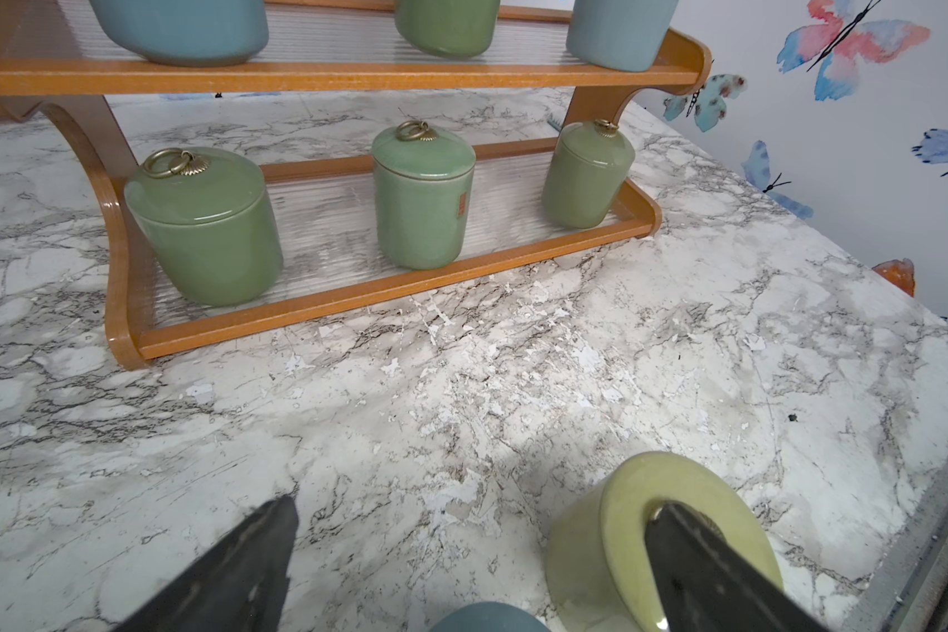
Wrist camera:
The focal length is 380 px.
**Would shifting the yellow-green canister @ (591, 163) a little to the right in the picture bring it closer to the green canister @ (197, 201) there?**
no

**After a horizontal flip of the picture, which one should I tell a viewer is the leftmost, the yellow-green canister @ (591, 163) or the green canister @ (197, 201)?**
the yellow-green canister

